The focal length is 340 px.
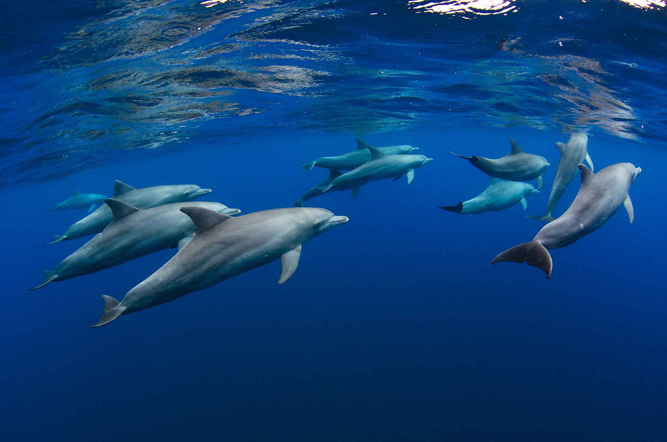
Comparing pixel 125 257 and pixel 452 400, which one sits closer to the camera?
pixel 125 257

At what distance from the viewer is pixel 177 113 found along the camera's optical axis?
66.7 ft

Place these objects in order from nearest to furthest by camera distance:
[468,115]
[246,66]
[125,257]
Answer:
1. [125,257]
2. [246,66]
3. [468,115]

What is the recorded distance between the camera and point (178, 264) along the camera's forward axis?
4.32 meters

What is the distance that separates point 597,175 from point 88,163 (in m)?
40.6

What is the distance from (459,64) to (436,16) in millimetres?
4413

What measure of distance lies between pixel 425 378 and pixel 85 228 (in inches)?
449

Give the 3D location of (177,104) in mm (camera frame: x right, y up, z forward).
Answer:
(-8211, 6148, 18094)

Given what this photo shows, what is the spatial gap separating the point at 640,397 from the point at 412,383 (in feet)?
26.1

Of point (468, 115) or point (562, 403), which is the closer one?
point (562, 403)

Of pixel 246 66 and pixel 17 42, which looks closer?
pixel 17 42

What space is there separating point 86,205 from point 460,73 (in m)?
17.7

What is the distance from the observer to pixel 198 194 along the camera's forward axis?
736 centimetres

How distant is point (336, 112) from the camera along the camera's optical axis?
969 inches

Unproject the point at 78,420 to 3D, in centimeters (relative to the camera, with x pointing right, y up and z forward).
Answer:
(-903, -708, 1214)

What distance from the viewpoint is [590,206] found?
5.38m

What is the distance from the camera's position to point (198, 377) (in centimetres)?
1336

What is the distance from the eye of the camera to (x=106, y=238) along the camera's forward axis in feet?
16.9

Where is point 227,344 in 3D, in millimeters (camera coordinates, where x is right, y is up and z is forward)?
(-4689, -5472, 15156)

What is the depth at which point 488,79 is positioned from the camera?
51.0 feet

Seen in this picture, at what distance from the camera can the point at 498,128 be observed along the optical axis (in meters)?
35.1

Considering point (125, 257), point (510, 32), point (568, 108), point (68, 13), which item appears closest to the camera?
point (125, 257)

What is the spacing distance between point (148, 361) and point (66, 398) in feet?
9.61
